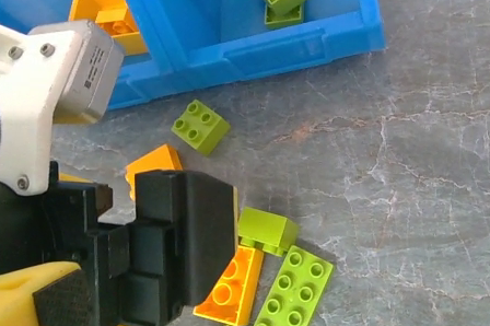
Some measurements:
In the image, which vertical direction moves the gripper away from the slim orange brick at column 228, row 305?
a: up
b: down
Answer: a
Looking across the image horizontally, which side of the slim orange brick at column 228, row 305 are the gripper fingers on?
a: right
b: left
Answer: a
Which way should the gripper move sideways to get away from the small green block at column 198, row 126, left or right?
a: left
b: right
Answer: b
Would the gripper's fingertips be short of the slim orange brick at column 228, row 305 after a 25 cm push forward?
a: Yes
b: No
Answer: b
